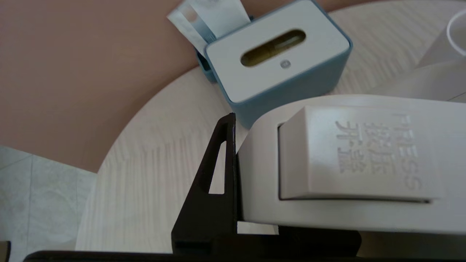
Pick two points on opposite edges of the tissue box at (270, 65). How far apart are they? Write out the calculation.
True span: about 17.5 cm
Opposite edges: (221, 89), (342, 31)
Apparent span = sqrt((342 - 221)^2 + (89 - 31)^2) = 134 px
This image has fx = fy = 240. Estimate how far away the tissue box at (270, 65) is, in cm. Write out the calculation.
Depth = focal length * true span / apparent span = 240 * 17.5 / 134 = 31.3 cm
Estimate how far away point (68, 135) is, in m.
0.517
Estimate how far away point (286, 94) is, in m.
0.328
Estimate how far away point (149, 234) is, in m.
0.345
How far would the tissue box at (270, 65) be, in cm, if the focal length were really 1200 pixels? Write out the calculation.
Depth = focal length * true span / apparent span = 1200 * 17.5 / 134 = 156.7 cm
